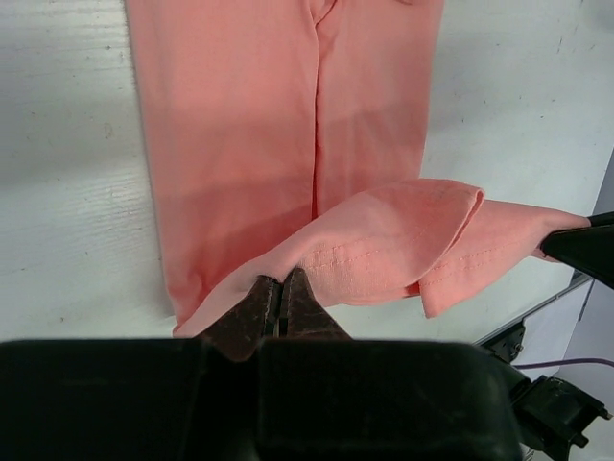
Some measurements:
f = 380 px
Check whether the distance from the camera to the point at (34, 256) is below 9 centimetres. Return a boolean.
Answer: false
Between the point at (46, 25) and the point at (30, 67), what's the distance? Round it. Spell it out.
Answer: two centimetres
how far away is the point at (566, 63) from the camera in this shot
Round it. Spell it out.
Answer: thirty-nine centimetres
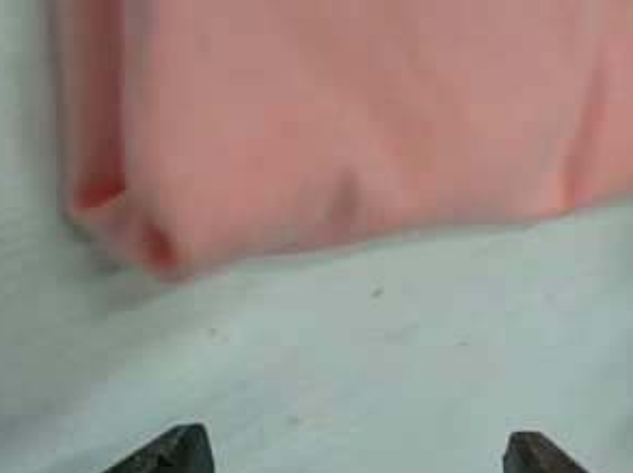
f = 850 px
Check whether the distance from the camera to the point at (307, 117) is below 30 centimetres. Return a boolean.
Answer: true
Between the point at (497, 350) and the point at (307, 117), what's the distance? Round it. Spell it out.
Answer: eleven centimetres
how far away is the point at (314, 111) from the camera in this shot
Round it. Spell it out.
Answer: sixteen centimetres
